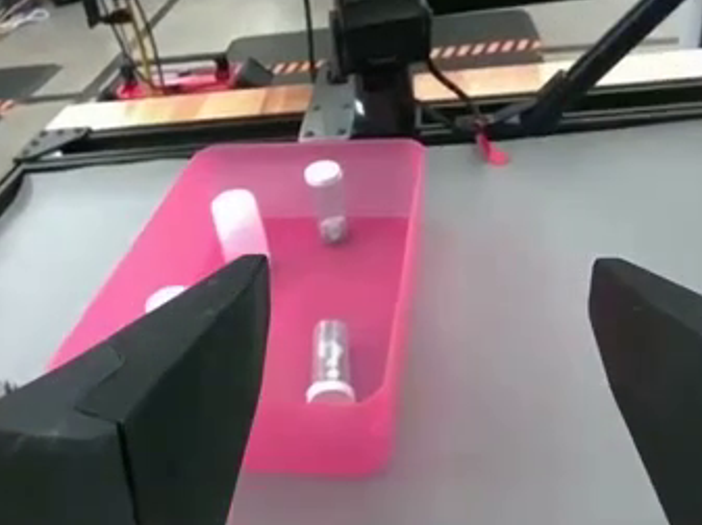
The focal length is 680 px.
The remaining forward travel before the fingers are even with the pink-red tray at pixel (388, 236) is 370mm.
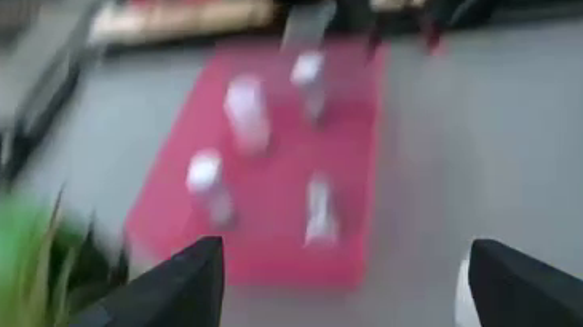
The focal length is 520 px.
The remaining forward travel before the fingers are even with the pink-red bin at pixel (265, 196) is 335mm.
